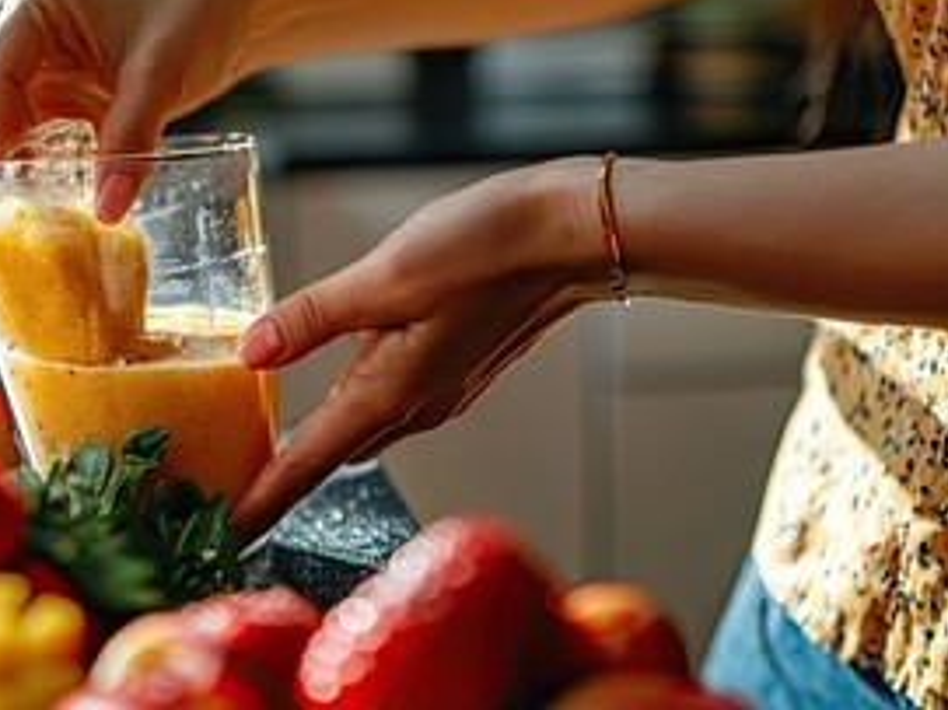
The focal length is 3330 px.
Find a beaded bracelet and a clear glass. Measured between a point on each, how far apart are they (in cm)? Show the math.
Beaded bracelet: pixel (610, 225), depth ≈ 121.5 cm
Clear glass: pixel (124, 302), depth ≈ 132.0 cm
Offset in the image plane ≈ 18.3 cm
Depth offset = 132.0 - 121.5 = 10.5 cm
Total distance = sqrt(offset in the image plane^2 + depth offset^2) = sqrt(18.3^2 + 10.5^2) = 21.1 cm
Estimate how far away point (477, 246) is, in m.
1.214
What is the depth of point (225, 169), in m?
1.337
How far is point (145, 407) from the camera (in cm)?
130.2
